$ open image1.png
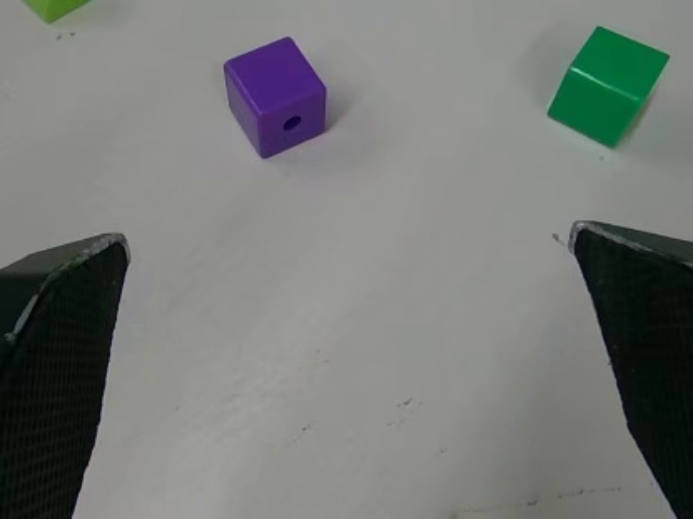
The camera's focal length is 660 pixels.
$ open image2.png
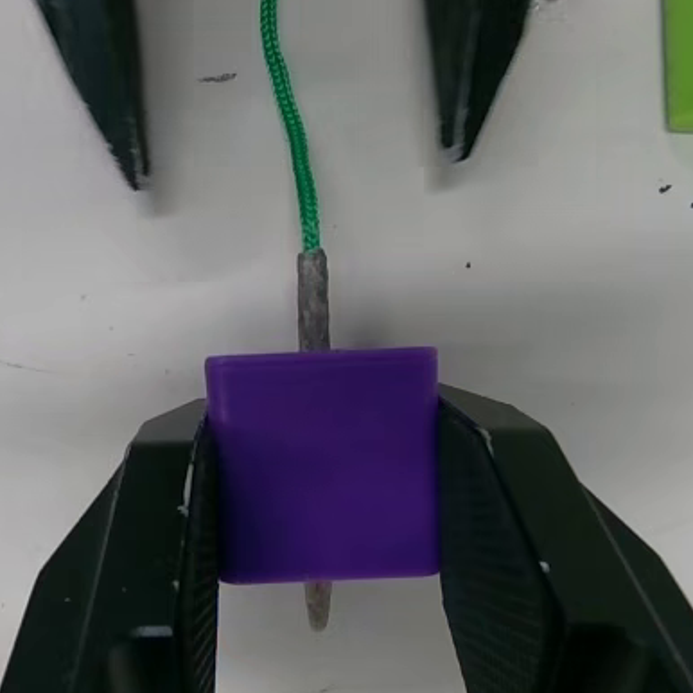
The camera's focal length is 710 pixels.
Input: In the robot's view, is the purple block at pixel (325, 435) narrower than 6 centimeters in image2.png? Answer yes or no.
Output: yes
